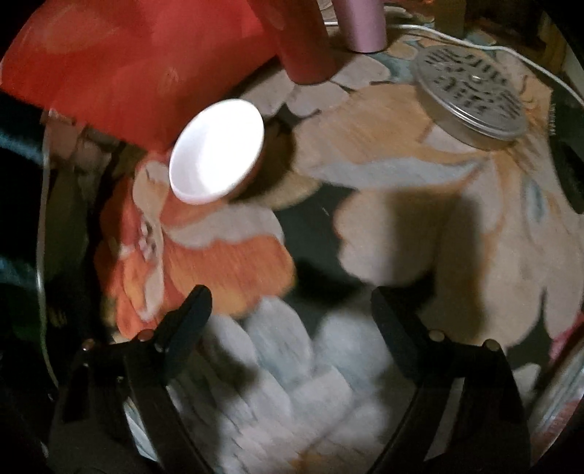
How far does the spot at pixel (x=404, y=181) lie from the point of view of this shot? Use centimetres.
17.1 centimetres
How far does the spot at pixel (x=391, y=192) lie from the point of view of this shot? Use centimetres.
17.3 centimetres
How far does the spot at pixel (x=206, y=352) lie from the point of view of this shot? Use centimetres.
20.3 centimetres
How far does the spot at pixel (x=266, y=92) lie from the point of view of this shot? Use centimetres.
24.1 centimetres
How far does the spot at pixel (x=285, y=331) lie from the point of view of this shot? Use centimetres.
18.1 centimetres
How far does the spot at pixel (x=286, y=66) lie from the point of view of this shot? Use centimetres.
20.5 centimetres
